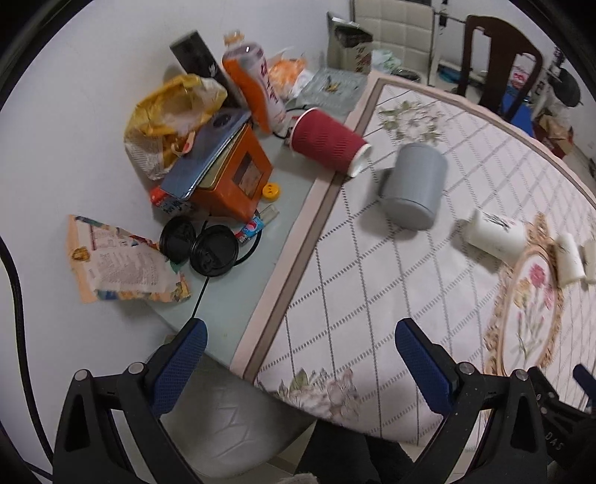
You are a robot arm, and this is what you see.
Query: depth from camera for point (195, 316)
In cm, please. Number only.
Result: 34.8
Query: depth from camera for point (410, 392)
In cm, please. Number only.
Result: 24.8
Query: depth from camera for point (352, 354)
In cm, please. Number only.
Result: 28.2
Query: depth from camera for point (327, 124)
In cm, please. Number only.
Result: 30.2
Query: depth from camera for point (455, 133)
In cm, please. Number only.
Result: 33.2
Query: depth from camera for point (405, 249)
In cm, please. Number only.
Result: 30.4
